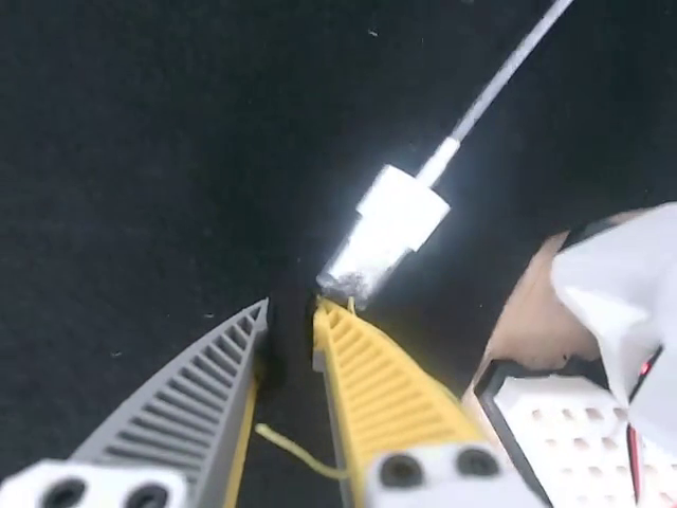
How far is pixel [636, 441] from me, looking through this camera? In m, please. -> ~0.149 m
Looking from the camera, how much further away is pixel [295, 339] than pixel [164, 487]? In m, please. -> ~0.084 m
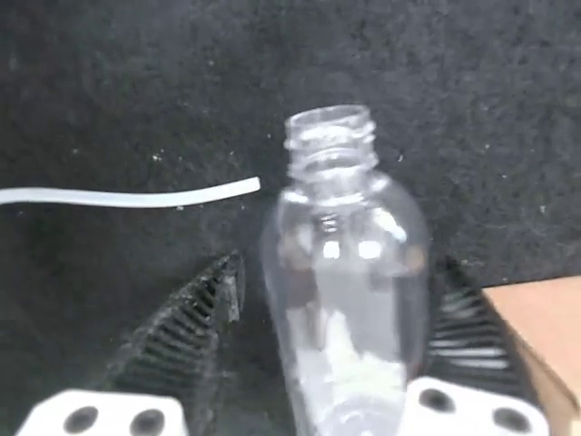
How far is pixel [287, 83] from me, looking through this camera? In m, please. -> ~0.114 m
